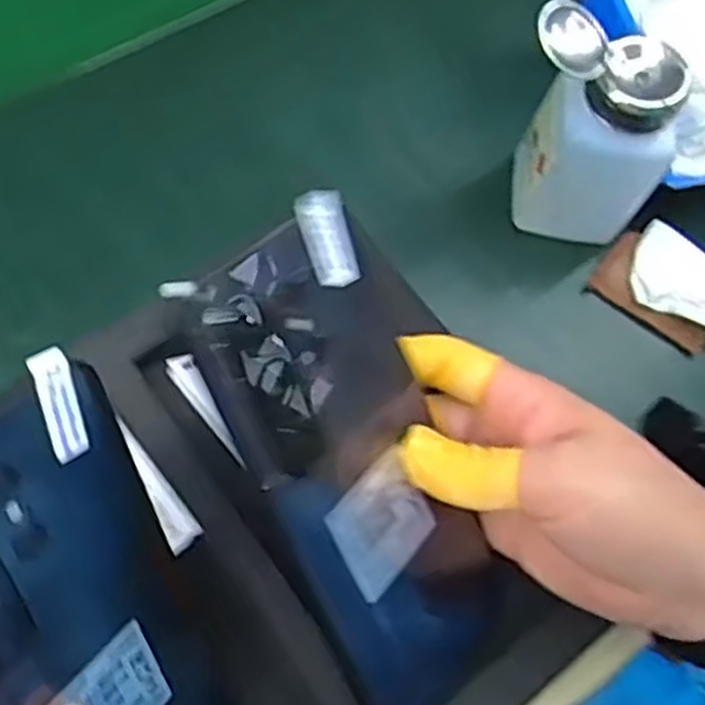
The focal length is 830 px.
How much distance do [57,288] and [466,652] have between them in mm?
249

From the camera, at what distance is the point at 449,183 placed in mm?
433

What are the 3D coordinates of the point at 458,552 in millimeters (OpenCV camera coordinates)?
(43, 83, 358)

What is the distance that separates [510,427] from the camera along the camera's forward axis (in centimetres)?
29.8

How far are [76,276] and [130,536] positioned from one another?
0.616 feet

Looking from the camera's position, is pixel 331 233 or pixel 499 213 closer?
pixel 331 233

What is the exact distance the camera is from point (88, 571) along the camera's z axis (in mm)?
240

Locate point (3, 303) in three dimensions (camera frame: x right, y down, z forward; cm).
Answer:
(-16.7, -2.4, 38.6)

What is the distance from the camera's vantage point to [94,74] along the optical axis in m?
0.433

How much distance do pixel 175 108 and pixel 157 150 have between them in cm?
2.6

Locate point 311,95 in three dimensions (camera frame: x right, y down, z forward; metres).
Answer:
(-0.023, -0.139, 0.439)

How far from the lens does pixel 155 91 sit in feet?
1.418

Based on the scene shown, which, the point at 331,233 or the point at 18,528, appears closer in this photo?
the point at 18,528

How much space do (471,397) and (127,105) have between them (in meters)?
0.252

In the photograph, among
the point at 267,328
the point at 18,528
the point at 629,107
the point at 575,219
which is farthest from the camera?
the point at 575,219

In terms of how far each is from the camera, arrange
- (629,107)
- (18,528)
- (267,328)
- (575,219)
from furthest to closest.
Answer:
(575,219) → (629,107) → (267,328) → (18,528)

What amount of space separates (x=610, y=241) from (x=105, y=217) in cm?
25.7

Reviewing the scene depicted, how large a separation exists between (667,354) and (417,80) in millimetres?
198

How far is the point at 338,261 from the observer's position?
0.263m

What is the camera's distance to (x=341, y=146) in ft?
1.419

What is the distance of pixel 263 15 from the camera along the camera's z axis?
1.511ft

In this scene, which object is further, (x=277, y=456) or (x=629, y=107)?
(x=629, y=107)

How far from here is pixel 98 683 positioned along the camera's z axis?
24.8 cm
